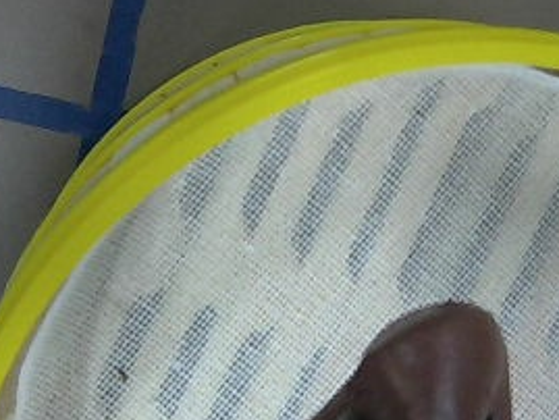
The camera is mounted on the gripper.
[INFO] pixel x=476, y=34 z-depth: 7.9 inches
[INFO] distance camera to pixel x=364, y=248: 9.3 inches
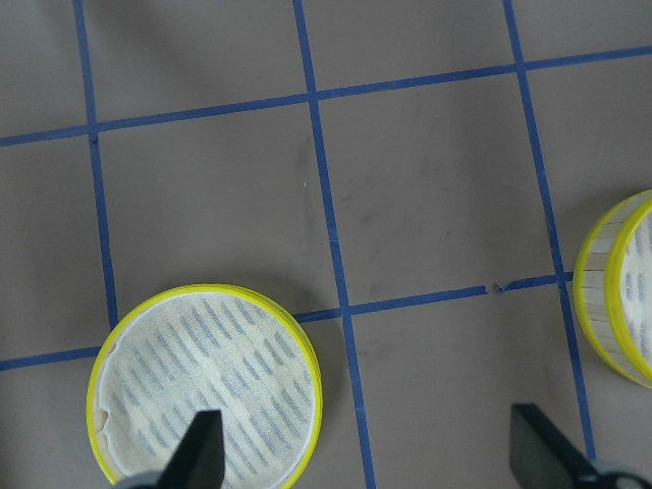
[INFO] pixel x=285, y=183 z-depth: 20.3 inches
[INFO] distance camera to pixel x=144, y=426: 18.0 inches
